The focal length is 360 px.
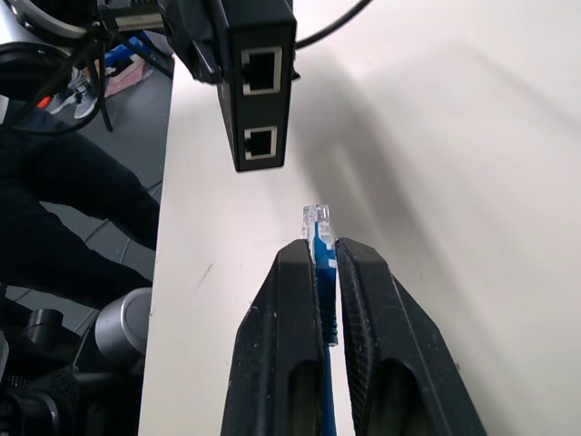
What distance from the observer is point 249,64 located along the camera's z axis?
111mm

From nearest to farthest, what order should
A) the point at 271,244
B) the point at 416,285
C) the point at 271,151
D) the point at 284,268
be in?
the point at 284,268, the point at 271,151, the point at 416,285, the point at 271,244

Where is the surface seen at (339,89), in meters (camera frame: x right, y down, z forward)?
(0.044, -0.104, 0.290)

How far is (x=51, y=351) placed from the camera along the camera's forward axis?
461 millimetres

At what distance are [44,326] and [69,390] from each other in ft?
0.632

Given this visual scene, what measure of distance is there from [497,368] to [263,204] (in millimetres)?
162

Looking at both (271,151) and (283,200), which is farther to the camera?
(283,200)

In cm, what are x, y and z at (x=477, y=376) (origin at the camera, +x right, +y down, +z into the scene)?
(8.1, 6.7, 15.0)

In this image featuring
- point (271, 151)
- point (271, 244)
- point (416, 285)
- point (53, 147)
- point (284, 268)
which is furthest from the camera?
point (53, 147)

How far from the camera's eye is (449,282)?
0.577 feet

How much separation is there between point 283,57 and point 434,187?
0.135m

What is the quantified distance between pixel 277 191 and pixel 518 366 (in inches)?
6.55

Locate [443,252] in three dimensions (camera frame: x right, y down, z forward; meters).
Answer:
(0.082, 0.018, 0.186)

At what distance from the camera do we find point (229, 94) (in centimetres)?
12.3

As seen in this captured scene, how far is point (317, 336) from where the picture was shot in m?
0.062

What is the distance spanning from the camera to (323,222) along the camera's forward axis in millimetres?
102

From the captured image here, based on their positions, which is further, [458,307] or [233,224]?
[233,224]

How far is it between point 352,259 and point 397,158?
0.167 metres

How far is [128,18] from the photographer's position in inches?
7.27

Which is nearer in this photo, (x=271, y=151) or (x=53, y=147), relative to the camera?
(x=271, y=151)

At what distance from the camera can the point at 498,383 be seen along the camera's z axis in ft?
0.480

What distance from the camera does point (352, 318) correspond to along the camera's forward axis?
0.071 m
